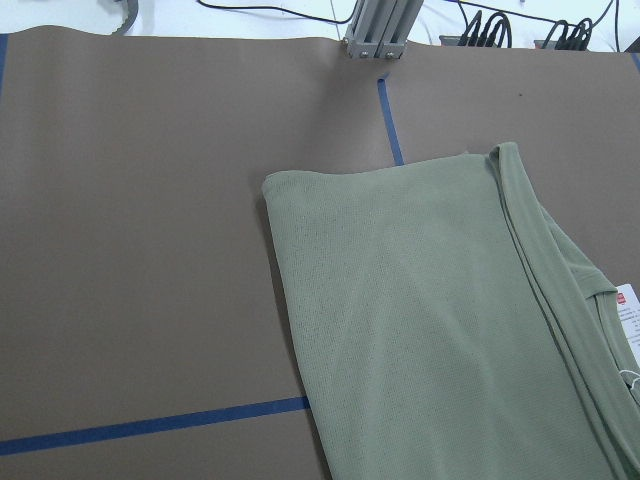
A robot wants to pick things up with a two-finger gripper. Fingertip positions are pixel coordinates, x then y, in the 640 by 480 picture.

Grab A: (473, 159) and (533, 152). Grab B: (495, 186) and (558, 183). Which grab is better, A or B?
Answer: A

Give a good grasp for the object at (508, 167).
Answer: [[483, 182], [524, 142]]

